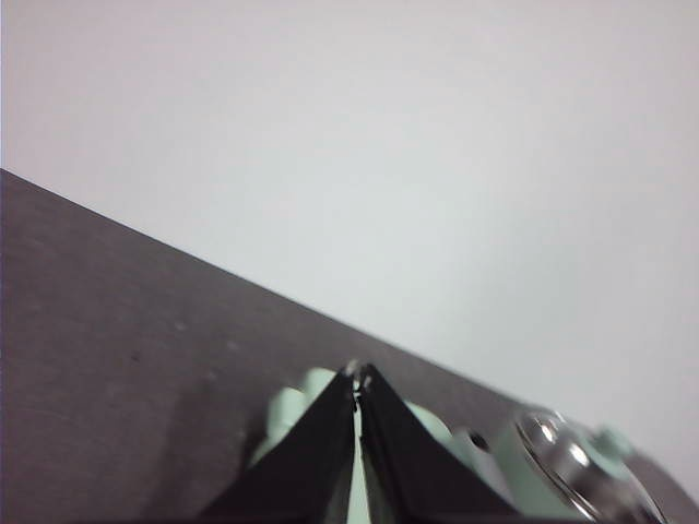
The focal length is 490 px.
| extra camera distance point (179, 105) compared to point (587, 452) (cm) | 22.2 |
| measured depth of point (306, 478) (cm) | 7.5 |
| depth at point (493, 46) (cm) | 70.2 |
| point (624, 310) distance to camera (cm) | 91.0 |
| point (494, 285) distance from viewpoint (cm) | 84.9 |
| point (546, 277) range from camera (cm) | 85.9 |
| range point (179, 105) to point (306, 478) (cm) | 67.3 |
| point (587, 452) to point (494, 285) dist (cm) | 43.1 |
